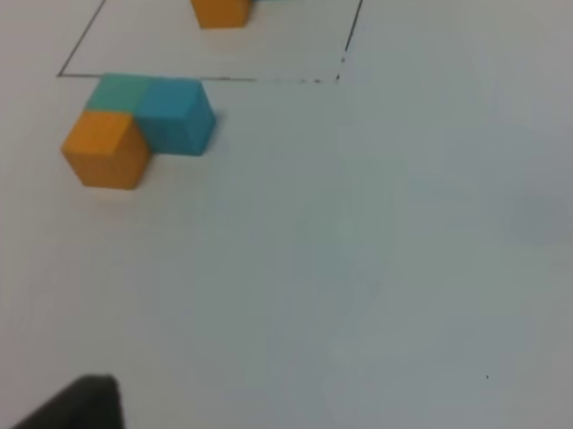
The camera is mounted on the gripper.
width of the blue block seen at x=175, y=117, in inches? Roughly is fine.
Roughly 2 in.
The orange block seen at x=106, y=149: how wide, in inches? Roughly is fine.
I'd estimate 2 in.
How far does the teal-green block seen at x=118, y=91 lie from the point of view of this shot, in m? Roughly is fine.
Approximately 0.46 m.
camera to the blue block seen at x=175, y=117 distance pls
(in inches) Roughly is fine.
Around 17 in.
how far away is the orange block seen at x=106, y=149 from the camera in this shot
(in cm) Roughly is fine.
About 43 cm from the camera.
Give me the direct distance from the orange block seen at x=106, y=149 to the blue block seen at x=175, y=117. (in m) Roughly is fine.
~0.05 m
